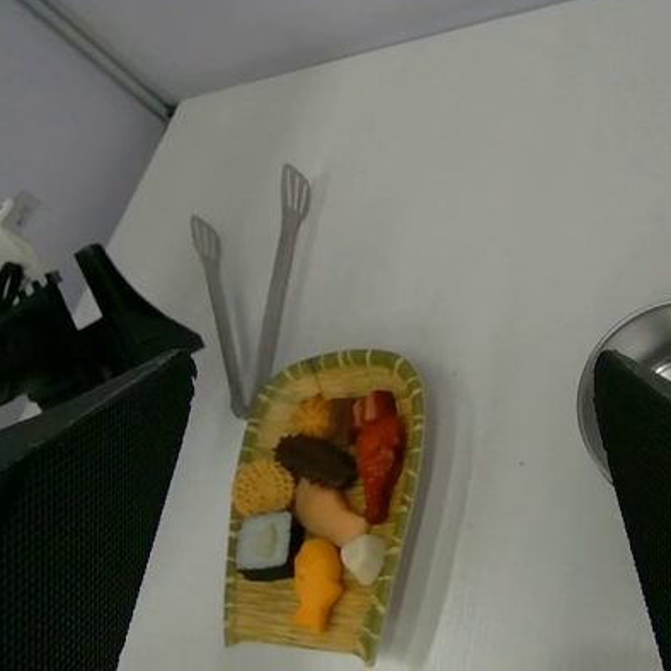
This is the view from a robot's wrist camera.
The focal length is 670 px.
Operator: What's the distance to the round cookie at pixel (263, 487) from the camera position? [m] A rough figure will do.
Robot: 0.50m.
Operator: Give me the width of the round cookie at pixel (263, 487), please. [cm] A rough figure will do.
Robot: 5cm.
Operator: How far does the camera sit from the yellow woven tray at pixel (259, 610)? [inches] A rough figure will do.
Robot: 18in.
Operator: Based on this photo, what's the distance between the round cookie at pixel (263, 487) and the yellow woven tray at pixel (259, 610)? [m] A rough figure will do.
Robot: 0.08m.
